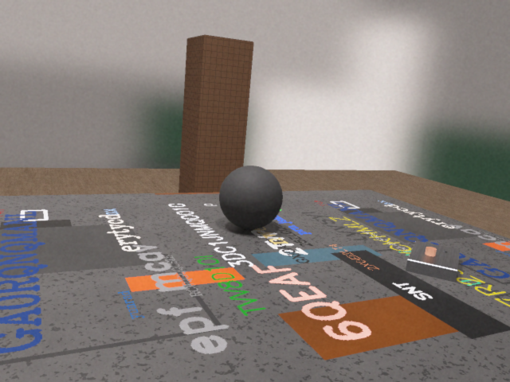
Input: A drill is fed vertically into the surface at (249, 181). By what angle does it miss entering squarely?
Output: about 50 degrees
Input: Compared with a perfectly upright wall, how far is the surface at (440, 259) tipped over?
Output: about 89 degrees
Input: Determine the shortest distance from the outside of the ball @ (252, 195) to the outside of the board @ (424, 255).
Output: about 133mm
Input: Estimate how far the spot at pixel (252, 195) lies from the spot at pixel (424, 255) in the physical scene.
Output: about 168mm
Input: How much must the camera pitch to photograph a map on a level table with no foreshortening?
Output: about 78 degrees
